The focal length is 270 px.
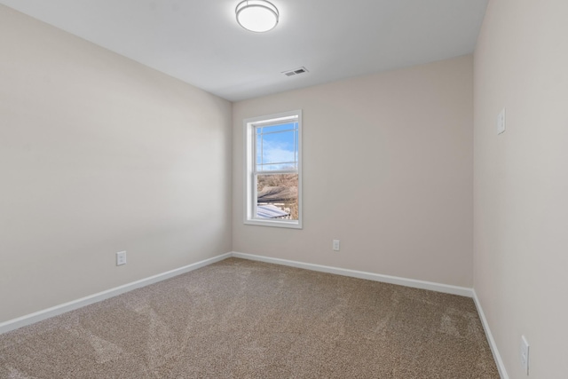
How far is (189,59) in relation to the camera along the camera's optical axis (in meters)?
2.88

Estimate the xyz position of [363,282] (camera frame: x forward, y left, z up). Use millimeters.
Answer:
(3152, -922, -1082)

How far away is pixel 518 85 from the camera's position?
135 cm

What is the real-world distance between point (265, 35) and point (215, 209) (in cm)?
247

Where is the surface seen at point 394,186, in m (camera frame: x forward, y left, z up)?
(3.11, -1.27, 0.03)

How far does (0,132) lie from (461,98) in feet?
13.3

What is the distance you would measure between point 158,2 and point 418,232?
320cm

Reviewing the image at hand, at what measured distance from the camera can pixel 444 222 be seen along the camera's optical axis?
2.86 meters

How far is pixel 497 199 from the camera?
1.74m

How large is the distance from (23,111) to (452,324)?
3816 mm

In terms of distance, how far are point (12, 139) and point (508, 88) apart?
341cm

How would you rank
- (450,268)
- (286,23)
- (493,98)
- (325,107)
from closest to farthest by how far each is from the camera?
(493,98)
(286,23)
(450,268)
(325,107)

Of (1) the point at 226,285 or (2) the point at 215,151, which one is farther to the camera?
(2) the point at 215,151

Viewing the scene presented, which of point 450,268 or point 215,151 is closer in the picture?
point 450,268

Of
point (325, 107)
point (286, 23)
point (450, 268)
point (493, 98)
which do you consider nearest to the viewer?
point (493, 98)

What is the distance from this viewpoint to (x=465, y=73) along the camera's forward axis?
276 centimetres

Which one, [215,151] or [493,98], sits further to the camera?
[215,151]

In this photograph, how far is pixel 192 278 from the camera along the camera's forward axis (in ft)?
10.9

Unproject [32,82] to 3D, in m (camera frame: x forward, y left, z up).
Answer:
(2.21, 2.05, 0.87)

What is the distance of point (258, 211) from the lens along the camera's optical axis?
430 centimetres

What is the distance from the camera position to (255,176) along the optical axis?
4309 millimetres

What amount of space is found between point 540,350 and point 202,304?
2.37 m

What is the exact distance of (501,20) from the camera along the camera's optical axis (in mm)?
1670
